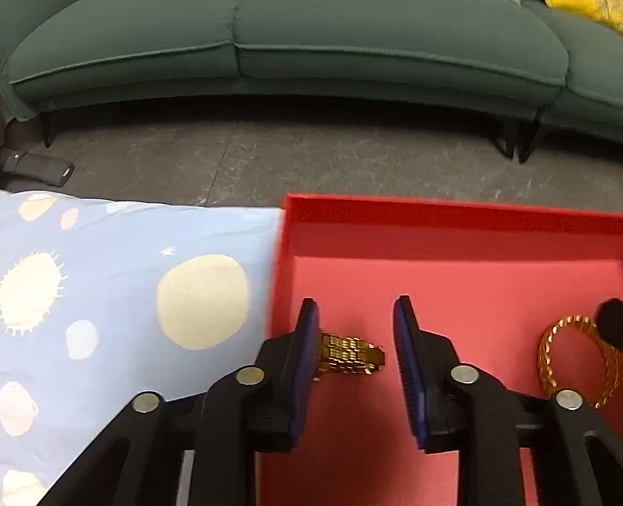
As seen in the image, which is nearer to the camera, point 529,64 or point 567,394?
point 567,394

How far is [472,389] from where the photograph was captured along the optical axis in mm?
70

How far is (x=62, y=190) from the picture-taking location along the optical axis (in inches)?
30.29

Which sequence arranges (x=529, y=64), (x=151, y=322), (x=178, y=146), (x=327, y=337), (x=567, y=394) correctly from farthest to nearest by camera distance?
(x=178, y=146), (x=529, y=64), (x=151, y=322), (x=327, y=337), (x=567, y=394)

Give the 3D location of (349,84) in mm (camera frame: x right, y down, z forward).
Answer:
(70, -333, 631)

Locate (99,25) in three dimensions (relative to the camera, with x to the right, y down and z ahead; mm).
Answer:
(-501, -486, 550)

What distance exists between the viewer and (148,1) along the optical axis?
0.567 meters

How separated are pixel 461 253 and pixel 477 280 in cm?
1.9

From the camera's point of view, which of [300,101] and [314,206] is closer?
[314,206]

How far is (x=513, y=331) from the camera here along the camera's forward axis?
0.533 ft

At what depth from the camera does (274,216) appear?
208mm

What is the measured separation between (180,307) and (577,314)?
0.223 metres

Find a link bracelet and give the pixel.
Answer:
(351,353)

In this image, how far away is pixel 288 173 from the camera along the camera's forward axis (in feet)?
2.584

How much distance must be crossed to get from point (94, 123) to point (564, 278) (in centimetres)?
124.5

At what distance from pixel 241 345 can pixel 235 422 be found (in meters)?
0.098

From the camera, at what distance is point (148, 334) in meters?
0.166

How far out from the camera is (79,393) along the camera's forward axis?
144 mm
